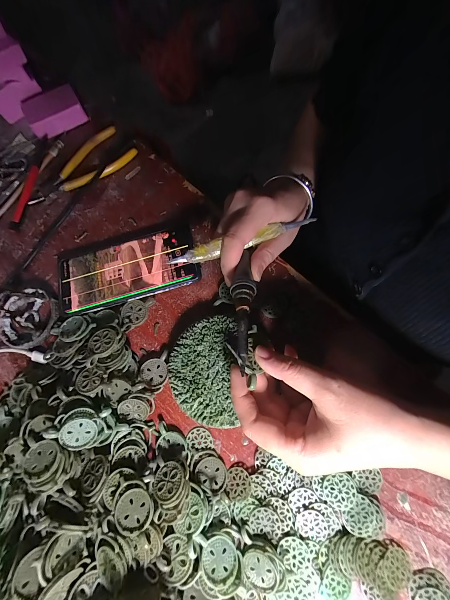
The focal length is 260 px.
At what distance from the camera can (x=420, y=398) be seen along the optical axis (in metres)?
0.228

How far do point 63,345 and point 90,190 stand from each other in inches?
8.25

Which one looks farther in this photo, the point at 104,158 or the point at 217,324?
the point at 104,158

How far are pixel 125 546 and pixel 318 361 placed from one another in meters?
0.221

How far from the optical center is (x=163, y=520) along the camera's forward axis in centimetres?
21.1

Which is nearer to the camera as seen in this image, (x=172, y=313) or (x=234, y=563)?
(x=234, y=563)

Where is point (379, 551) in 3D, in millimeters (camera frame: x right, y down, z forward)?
(122, 200, 206)

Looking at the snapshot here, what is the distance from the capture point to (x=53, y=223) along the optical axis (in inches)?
13.33

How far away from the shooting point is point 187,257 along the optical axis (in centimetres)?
25.1

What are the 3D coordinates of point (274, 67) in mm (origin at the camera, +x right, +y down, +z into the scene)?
(313, -1478, 1645)

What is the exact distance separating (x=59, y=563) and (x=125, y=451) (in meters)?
0.079

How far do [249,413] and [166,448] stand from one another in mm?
106

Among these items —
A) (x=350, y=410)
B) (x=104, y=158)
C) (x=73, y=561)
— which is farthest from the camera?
(x=104, y=158)

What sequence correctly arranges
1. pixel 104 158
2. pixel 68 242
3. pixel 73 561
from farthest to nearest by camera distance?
pixel 104 158
pixel 68 242
pixel 73 561

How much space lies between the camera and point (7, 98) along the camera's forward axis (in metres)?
0.360

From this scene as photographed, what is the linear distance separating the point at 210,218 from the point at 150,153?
5.32 inches

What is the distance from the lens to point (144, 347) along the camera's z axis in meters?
0.279

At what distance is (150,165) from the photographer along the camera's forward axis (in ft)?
1.153

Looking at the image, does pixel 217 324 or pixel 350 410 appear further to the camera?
pixel 217 324

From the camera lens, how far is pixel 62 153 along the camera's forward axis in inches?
14.14

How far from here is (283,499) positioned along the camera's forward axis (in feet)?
0.725

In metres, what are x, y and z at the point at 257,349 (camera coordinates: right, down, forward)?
(0.026, 0.039, 0.205)

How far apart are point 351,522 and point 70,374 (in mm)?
283
